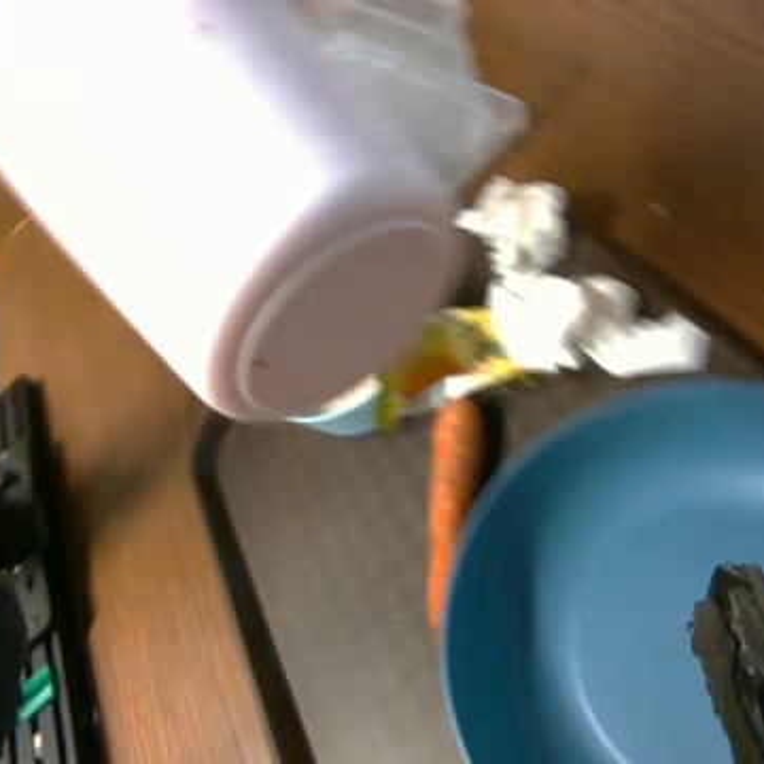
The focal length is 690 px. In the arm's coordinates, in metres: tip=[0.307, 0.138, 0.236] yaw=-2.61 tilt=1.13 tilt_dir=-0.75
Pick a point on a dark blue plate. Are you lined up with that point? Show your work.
Dark blue plate: at (709, 474)
Spot straight below the gripper: below the image
Gap right in the image ≈ 0.049 m
Gap up in the image ≈ 0.114 m
Image right, in the arm's axes = (cos(yaw), sin(yaw)) = (cos(-2.61), sin(-2.61)) = (-0.862, -0.507)
Image up, in the arm's axes = (-sin(yaw), cos(yaw)) = (0.507, -0.862)
Move = gap right × image right + gap up × image up = 0.049 × (-0.862, -0.507) + 0.114 × (0.507, -0.862) = (0.016, -0.123) m
Goal = tip + move = (0.307, 0.138) + (0.016, -0.123) = (0.323, 0.015) m
Length of the move = √(0.016² + (-0.123)²) = 0.124 m
Lined up (within 0.02 m)? 0.124 ≥ 0.02, so no
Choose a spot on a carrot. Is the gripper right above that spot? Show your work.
Carrot: at (455, 438)
Spot straight below the gripper: below the image
Gap right in the image ≈ -0.064 m
Gap up in the image ≈ 0.161 m
Image right, in the arm's axes = (cos(yaw), sin(yaw)) = (cos(-2.61), sin(-2.61)) = (-0.862, -0.507)
Image up, in the arm's axes = (-sin(yaw), cos(yaw)) = (0.507, -0.862)
Move = gap right × image right + gap up × image up = -0.064 × (-0.862, -0.507) + 0.161 × (0.507, -0.862) = (0.137, -0.106) m
Goal = tip + move = (0.307, 0.138) + (0.137, -0.106) = (0.444, 0.032) m
Length of the move = √(0.137² + (-0.106)²) = 0.173 m
Lined up (within 0.02 m)? 0.173 ≥ 0.02, so no
